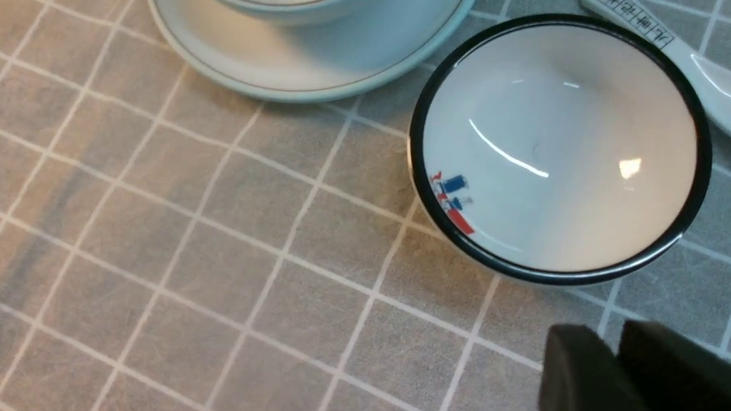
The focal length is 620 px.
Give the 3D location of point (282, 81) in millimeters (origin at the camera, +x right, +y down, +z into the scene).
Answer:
(-42, -62, 313)

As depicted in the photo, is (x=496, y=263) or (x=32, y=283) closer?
(x=496, y=263)

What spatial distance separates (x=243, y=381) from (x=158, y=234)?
3.37 inches

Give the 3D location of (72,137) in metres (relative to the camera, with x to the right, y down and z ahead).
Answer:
(-0.156, -0.037, 0.336)

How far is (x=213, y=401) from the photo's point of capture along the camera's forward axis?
0.935ft

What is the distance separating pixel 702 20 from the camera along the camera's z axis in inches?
12.07

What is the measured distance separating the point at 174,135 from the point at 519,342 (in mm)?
202

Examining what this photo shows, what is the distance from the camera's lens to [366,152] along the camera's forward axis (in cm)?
30.9

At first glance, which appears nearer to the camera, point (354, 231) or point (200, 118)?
point (354, 231)

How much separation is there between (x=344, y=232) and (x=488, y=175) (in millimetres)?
75

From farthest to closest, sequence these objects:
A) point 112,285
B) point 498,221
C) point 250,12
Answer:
1. point 112,285
2. point 250,12
3. point 498,221

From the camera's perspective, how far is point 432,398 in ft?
0.892

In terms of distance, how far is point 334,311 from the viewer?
0.289m

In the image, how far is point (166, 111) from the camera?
33.3 cm

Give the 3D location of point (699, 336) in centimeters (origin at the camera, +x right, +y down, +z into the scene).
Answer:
(14.3, 5.6, 26.4)

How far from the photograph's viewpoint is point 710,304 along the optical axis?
0.267 meters

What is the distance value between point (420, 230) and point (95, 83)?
19.7 cm

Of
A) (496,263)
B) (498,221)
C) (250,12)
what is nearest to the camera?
(496,263)

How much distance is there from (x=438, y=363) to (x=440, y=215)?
0.075 metres

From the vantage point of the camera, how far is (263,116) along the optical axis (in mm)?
323

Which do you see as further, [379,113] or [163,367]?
[379,113]

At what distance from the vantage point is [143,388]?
0.291 m

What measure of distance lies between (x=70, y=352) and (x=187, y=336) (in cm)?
5.8
